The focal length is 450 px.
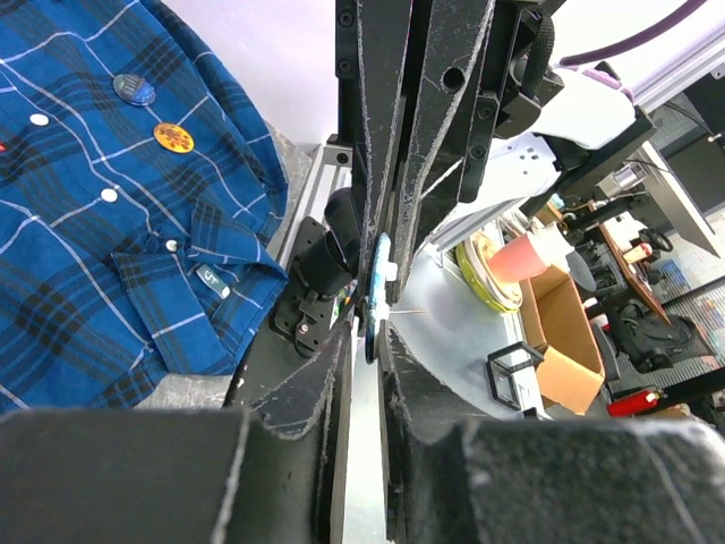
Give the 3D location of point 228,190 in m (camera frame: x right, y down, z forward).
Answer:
(-0.163, -0.095, 0.512)

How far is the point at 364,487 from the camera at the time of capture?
434mm

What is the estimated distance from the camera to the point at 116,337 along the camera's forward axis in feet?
1.05

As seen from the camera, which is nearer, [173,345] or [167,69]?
[173,345]

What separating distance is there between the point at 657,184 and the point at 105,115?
96.0 centimetres

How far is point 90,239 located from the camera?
36.0 cm

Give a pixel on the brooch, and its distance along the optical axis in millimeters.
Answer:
[374,297], 143 millimeters

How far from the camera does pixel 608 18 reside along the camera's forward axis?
0.62 metres

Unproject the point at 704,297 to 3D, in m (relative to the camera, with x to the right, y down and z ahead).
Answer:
(2.847, 0.206, 3.725)

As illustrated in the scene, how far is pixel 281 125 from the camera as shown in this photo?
725mm

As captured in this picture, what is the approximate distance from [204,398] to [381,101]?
0.30 m

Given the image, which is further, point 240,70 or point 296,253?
point 240,70

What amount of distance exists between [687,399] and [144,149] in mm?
3916

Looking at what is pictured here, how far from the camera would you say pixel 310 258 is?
1.650 feet

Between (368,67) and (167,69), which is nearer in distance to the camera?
(368,67)

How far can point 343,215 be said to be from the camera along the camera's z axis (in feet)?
1.47

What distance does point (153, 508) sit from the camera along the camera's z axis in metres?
0.03

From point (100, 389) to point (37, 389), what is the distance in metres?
0.04
